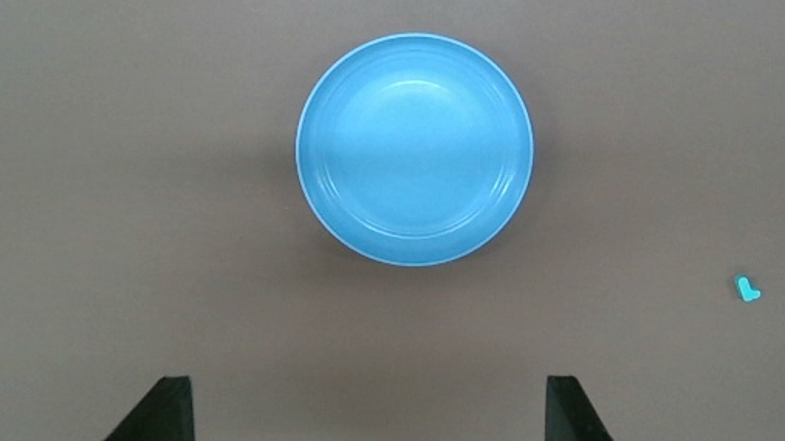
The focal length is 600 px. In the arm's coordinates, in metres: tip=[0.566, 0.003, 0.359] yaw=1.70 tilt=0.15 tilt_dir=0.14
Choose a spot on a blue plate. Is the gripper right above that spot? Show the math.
Blue plate: at (415, 149)
Where the gripper would land: (395, 137)
Gap right in the picture ≈ 0.017 m
Gap up in the picture ≈ -0.011 m
Picture right, in the arm's axes = (cos(yaw), sin(yaw)) = (cos(1.70), sin(1.70)) = (-0.129, 0.992)
Picture up, in the arm's axes = (-sin(yaw), cos(yaw)) = (-0.992, -0.129)
Move = gap right × picture right + gap up × picture up = 0.017 × (-0.129, 0.992) + (-0.011) × (-0.992, -0.129) = (0.009, 0.018) m
New position = tip + move = (0.566, 0.003) + (0.009, 0.018) = (0.575, 0.021) m
Length of the move = √(0.009² + 0.018²) = 0.02012 m
Lined up (within 0.02 m)? 0.02012 ≥ 0.02, so no
